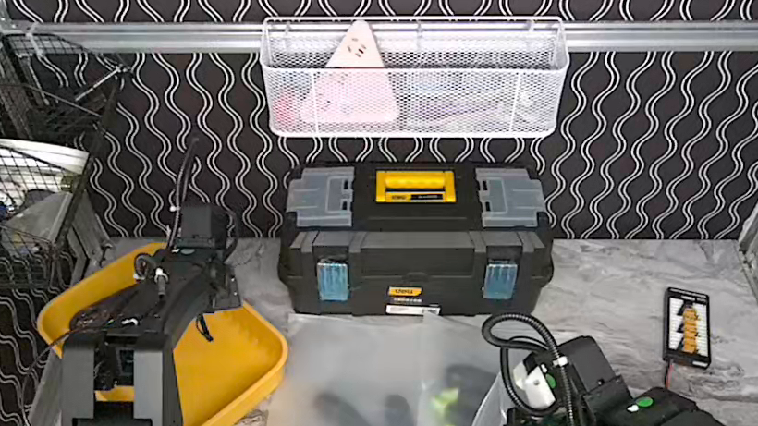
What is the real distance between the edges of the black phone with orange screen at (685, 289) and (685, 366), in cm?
13.9
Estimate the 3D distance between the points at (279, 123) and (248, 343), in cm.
35.3
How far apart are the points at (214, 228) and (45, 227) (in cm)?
19.6
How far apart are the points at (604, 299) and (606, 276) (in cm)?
5.4
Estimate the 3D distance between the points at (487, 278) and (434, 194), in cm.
15.4
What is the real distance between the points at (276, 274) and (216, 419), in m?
0.246
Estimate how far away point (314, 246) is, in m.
0.995
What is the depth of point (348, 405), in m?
0.996
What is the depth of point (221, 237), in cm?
89.7
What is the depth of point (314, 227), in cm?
98.7
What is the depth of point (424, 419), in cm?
98.1
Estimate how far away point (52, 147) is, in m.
0.829
